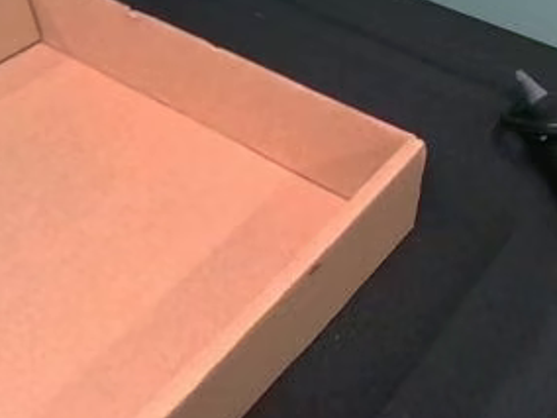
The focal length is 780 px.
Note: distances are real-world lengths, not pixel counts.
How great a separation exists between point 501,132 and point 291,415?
0.15 metres

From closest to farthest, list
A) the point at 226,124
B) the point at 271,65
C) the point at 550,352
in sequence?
the point at 550,352, the point at 226,124, the point at 271,65

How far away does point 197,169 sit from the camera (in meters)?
0.29

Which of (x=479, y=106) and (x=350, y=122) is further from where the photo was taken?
(x=479, y=106)

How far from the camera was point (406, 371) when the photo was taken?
231 mm

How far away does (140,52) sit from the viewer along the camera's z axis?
31.0cm

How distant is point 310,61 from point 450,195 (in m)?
0.10

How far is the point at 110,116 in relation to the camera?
316 millimetres

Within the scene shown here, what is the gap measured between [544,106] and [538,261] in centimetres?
6.3

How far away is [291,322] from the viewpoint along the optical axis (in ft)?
0.71

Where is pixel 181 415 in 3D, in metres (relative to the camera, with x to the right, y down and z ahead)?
(-0.023, 0.050, 0.184)

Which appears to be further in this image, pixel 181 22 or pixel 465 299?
pixel 181 22

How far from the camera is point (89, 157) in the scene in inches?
11.75

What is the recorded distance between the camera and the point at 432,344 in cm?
23.7

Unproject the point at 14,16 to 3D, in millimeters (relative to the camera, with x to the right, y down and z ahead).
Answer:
(-113, -82, 338)

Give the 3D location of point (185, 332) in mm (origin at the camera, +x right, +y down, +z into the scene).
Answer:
(-29, 39, 240)

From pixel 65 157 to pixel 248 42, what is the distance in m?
0.10

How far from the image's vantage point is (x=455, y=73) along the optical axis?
332 millimetres

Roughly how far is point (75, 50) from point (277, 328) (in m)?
0.19

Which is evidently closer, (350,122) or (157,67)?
(350,122)

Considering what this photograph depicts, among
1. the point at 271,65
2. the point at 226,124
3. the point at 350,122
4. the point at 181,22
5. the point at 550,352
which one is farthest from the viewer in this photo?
the point at 181,22

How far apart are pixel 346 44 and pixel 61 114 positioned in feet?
0.42

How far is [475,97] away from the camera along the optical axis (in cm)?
32.1
